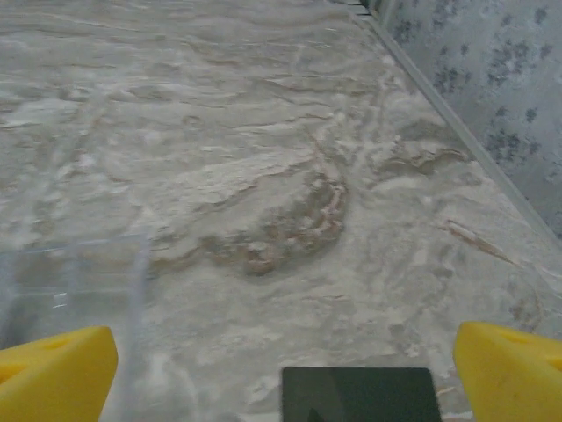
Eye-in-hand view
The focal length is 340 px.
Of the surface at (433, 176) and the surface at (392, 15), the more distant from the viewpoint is the surface at (392, 15).
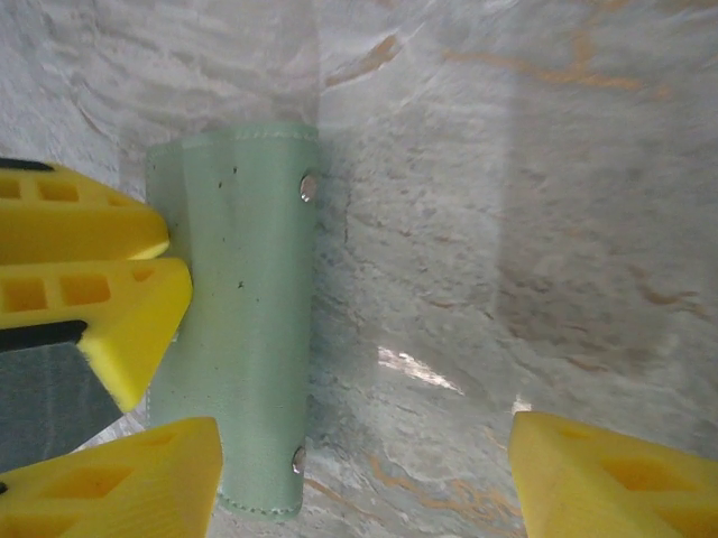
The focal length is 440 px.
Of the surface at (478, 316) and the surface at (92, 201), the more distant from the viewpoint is the surface at (92, 201).
